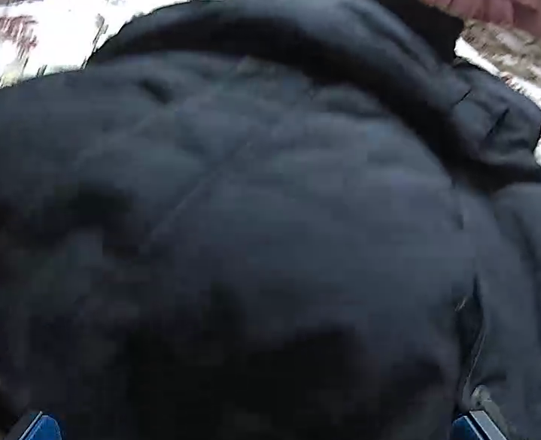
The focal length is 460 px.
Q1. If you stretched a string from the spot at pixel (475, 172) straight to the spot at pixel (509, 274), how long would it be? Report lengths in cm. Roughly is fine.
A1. 12 cm

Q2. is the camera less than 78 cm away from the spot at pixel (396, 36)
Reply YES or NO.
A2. YES

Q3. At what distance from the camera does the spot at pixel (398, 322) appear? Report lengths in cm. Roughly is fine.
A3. 16 cm

